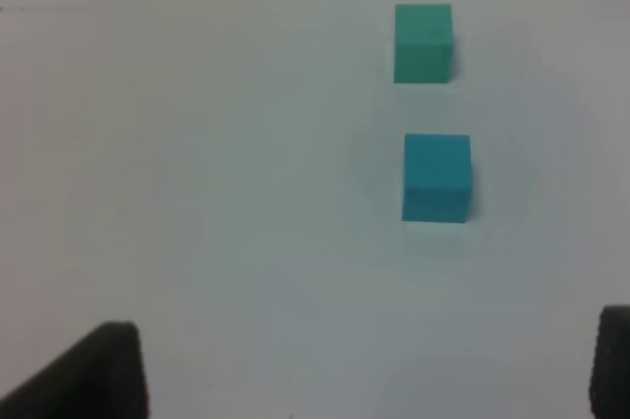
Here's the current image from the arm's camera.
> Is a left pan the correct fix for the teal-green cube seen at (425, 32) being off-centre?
no
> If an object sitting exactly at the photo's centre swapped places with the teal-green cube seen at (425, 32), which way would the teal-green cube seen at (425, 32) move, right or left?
left
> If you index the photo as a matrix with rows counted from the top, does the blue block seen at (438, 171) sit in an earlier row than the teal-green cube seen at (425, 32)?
no
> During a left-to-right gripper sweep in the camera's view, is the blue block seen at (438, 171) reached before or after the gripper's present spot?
after
